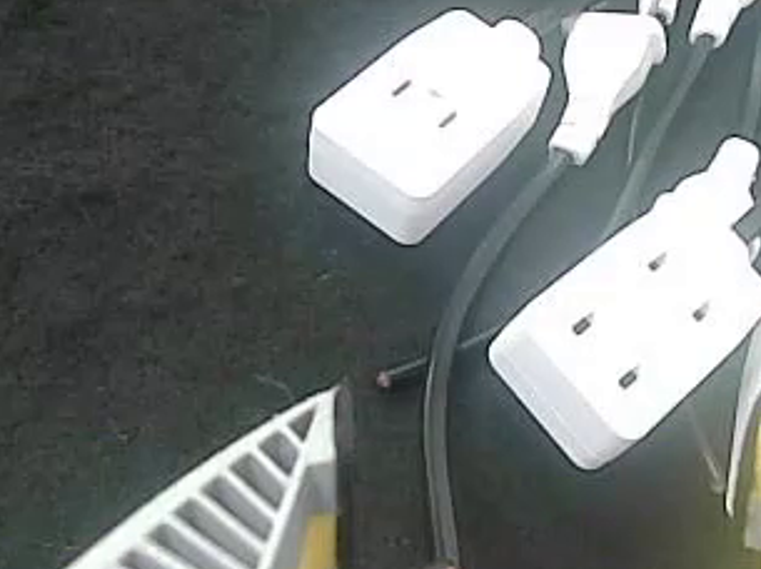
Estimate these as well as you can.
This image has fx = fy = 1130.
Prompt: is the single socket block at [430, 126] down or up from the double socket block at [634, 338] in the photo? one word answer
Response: up

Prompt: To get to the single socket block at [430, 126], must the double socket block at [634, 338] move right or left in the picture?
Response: left

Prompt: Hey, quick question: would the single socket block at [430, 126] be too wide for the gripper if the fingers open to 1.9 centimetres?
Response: yes

